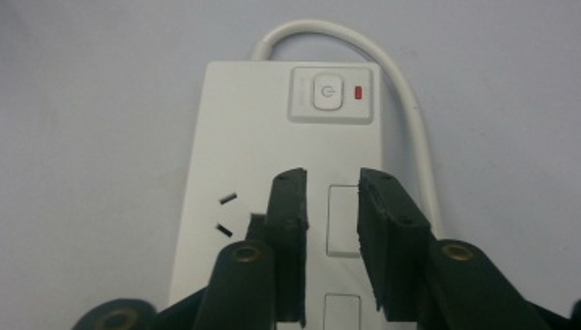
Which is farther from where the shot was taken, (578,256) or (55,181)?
(55,181)

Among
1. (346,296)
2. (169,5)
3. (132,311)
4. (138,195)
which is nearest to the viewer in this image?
(132,311)

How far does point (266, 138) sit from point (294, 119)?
15 mm

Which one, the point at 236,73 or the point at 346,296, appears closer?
the point at 346,296

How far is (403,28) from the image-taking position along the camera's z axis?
0.653 ft

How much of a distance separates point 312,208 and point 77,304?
0.400 ft

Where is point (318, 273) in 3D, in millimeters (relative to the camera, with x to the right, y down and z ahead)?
(11, 43, 137)

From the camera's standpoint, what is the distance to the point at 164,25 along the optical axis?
21.5cm

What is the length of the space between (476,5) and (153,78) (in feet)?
0.617

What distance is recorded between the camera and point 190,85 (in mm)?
200

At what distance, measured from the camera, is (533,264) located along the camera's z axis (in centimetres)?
15.3

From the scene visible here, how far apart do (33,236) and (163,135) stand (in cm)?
8.2

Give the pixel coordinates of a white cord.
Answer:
(400,86)

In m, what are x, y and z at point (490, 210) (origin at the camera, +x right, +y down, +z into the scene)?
(0.095, 0.021, 0.162)

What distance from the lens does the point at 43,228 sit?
181 mm

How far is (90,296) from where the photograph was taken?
0.549ft

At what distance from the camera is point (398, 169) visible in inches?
6.79

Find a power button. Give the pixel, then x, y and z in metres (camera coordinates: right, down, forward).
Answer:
(328,95), at (0.017, -0.031, 0.160)

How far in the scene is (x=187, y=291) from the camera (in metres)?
0.140
